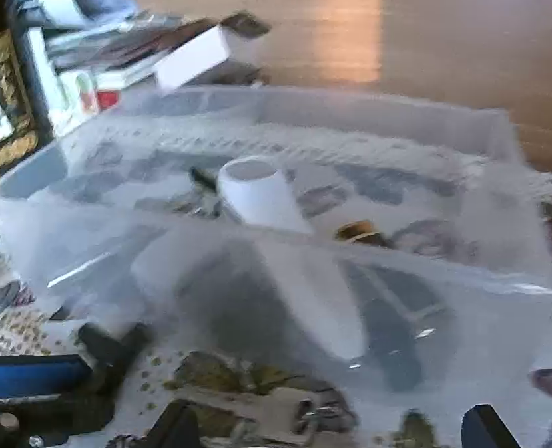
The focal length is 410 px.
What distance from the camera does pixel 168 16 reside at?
0.385 meters

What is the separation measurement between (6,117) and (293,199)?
0.870 feet

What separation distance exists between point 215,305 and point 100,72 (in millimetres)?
274

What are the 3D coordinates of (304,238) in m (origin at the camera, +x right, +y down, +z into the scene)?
(0.008, 0.004, 0.117)

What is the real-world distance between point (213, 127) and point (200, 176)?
0.048 m

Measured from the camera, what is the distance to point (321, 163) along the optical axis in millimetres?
312

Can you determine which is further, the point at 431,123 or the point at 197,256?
the point at 431,123

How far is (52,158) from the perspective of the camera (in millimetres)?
222

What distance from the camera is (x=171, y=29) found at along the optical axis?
35.0cm

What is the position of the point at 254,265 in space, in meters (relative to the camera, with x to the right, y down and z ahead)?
(-0.007, 0.013, 0.129)

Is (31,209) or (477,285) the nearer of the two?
(477,285)

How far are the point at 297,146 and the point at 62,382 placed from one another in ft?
0.812

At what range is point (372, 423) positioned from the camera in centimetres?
13.7

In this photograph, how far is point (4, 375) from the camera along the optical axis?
0.425 feet

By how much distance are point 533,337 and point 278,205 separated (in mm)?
137

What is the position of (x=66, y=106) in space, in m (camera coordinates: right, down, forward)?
(-0.196, -0.118, 0.340)

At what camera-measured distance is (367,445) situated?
0.130 m

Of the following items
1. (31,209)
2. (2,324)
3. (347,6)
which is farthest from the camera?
(347,6)

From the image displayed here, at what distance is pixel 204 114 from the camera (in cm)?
31.4

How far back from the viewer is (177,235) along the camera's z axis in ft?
0.435

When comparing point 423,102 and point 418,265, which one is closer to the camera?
point 418,265

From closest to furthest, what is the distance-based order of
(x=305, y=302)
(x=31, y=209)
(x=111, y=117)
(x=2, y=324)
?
(x=305, y=302) → (x=31, y=209) → (x=2, y=324) → (x=111, y=117)

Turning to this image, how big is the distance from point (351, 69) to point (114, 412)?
333mm
